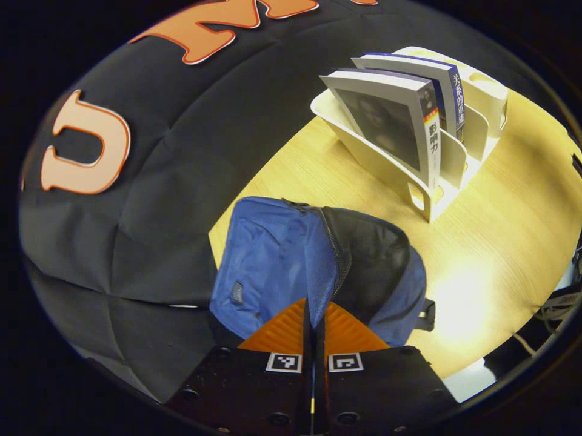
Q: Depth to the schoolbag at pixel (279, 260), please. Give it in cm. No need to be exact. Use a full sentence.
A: The range from the camera to the schoolbag at pixel (279, 260) is 34 cm.
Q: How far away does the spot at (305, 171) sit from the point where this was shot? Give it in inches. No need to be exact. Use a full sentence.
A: From where the picture was taken, the spot at (305, 171) is about 19 in away.
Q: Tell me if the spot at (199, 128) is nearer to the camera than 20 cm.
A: no
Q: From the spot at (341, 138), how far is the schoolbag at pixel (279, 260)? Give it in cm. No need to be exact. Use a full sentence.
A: A string stretched from the spot at (341, 138) to the schoolbag at pixel (279, 260) would measure 27 cm.
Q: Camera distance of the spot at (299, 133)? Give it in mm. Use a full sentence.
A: The distance between the lens and the spot at (299, 133) is 549 mm.
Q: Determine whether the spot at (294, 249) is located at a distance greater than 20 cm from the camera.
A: yes
